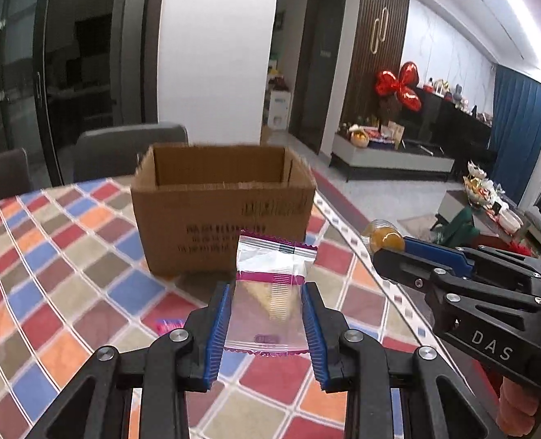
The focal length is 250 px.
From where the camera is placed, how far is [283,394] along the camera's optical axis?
0.231 meters

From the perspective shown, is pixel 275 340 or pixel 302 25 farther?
pixel 302 25

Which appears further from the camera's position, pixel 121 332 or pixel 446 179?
pixel 446 179

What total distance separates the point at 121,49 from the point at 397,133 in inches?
100.21

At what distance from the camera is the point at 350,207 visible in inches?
22.16

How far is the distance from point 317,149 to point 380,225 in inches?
115.50

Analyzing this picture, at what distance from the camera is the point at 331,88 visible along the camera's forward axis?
2507mm

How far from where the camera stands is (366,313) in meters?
0.335

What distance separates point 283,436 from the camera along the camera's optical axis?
189 millimetres

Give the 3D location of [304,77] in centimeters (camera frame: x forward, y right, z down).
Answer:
(302.9, 47.6, -194.0)

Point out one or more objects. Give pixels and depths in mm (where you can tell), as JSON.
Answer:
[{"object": "checkered tablecloth", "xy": [43, 266]}, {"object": "clear snack packet", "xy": [268, 295]}, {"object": "open cardboard box", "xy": [223, 213], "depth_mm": 303}]

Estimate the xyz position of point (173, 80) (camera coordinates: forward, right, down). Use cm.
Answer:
(108.0, -49.2, -71.9)

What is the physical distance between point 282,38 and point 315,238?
3.946 meters

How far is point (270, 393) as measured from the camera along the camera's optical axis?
0.232 m

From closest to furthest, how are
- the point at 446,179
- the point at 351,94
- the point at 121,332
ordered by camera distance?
the point at 121,332 < the point at 351,94 < the point at 446,179

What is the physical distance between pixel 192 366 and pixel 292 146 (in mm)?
3181

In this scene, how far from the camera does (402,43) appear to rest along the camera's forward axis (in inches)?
76.12

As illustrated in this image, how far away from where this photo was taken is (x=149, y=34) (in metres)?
0.880
